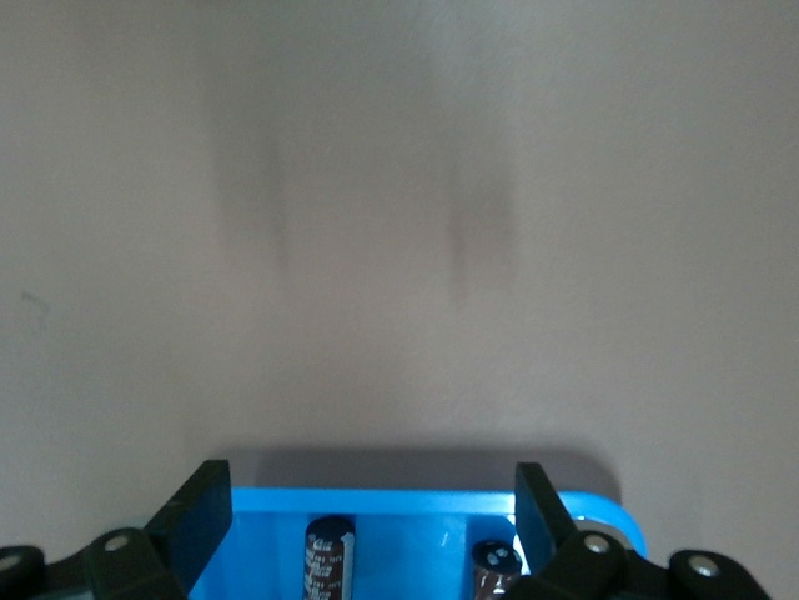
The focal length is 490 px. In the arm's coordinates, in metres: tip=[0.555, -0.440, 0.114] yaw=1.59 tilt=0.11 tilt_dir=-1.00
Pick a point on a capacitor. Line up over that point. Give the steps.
Capacitor: pixel (328, 534)
Going straight down, the gripper lands at: (405, 382)
Gap right in the picture ≈ -0.044 m
Gap up in the picture ≈ -0.085 m
Picture right, in the arm's axes = (cos(yaw), sin(yaw)) = (cos(1.59), sin(1.59)) = (-0.019, 1.000)
Picture up, in the arm's axes = (-sin(yaw), cos(yaw)) = (-1.000, -0.019)
Move = gap right * picture right + gap up * picture up = -0.044 * (-0.019, 1.000) + (-0.085) * (-1.000, -0.019) = (0.086, -0.042) m
Goal = tip + move = (0.555, -0.440) + (0.086, -0.042) = (0.641, -0.482) m
Length of the move = sqrt(0.086^2 + (-0.042)^2) = 0.096 m
Lined up before moving (within 0.02 m)? 0.096 >= 0.02, so no
